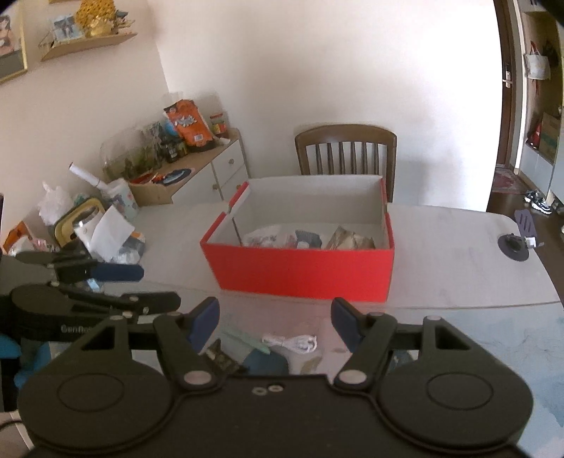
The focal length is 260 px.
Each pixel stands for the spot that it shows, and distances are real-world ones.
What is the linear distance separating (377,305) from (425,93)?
38.21 inches

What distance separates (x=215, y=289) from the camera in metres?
0.447

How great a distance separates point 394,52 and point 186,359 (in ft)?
3.820

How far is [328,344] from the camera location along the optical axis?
0.328 metres

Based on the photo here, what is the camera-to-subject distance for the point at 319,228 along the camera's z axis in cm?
52.7

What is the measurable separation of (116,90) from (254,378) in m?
1.201

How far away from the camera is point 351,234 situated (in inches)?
16.67

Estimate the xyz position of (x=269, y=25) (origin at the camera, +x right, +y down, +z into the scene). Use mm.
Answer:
(-31, -902, 823)

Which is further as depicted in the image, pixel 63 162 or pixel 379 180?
pixel 63 162

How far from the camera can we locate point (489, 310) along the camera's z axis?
293 millimetres

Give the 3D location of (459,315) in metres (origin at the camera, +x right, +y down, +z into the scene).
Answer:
(0.268, 0.108, 0.306)

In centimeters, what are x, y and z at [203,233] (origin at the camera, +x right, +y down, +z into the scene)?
(-17.1, -1.9, 59.8)

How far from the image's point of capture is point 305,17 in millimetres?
768

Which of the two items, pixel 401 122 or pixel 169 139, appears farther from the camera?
pixel 169 139

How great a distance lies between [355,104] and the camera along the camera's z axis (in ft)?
3.178

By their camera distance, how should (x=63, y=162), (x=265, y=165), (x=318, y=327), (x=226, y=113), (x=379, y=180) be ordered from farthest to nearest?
(x=265, y=165)
(x=226, y=113)
(x=63, y=162)
(x=379, y=180)
(x=318, y=327)

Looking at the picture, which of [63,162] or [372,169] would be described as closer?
[63,162]

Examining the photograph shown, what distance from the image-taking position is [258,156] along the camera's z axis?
1260 millimetres

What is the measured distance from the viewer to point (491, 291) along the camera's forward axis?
1.038 ft

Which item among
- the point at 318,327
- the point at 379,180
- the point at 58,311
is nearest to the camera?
the point at 58,311

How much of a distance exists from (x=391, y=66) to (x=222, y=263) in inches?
39.61

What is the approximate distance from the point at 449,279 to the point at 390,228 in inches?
6.09

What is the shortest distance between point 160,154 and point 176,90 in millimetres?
403
